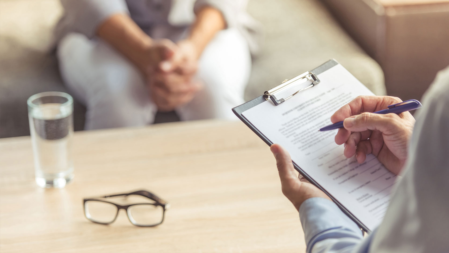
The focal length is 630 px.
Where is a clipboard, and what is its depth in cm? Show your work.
Location: (279, 102)
Edge pixels: (278, 86), (367, 232)
Apparent size = √((367 − 278)² + (232 − 86)²) = 171 px
Actual size ≈ 24.3 cm
Distance = focal length × actual size / apparent size = 630 × 24.3 / 171 = 89.5 cm
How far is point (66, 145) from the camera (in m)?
1.093
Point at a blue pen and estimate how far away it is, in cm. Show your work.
Location: (389, 110)
Edge pixels: (318, 130), (420, 103)
Apparent size = √((420 − 318)² + (130 − 103)²) = 106 px
Actual size ≈ 14.3 cm
Distance = focal length × actual size / apparent size = 630 × 14.3 / 106 = 85.0 cm
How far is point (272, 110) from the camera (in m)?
0.879
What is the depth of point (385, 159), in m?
0.885
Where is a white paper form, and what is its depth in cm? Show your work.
Location: (323, 145)
Edge pixels: (287, 91), (381, 219)
Apparent size = √((381 − 287)² + (219 − 91)²) = 159 px
Actual size ≈ 22.1 cm
Distance = focal length × actual size / apparent size = 630 × 22.1 / 159 = 87.6 cm
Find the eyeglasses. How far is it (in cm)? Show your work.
Location: (132, 210)
Edge pixels: (84, 210), (167, 209)
Apparent size = √((167 − 84)² + (210 − 209)²) = 83 px
Actual size ≈ 13.6 cm
Distance = focal length × actual size / apparent size = 630 × 13.6 / 83 = 103.2 cm
